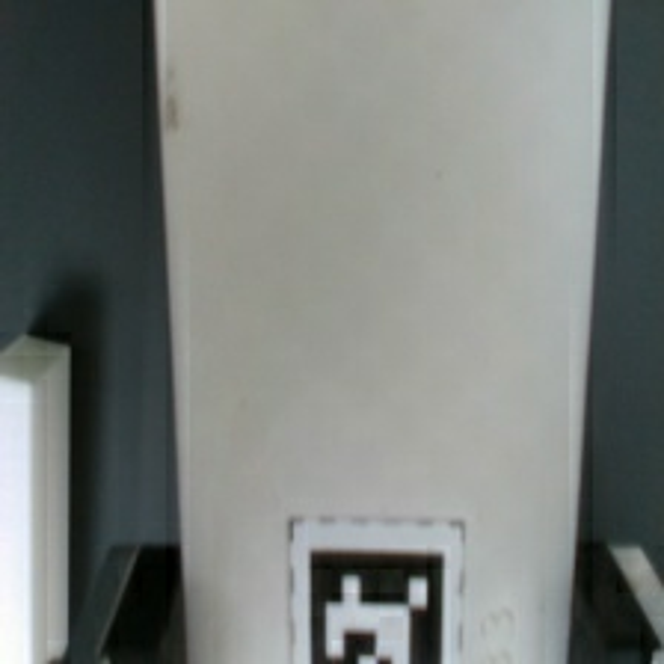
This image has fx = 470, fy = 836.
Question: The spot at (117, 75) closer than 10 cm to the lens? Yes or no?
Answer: no

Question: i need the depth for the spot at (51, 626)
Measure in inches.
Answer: approximately 8.8 in

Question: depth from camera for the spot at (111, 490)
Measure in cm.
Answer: approximately 22.3 cm

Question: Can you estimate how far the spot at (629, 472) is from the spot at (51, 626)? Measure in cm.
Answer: approximately 28.0 cm

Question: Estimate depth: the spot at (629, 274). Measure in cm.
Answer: approximately 21.1 cm

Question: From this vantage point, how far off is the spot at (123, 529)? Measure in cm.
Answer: approximately 22.6 cm

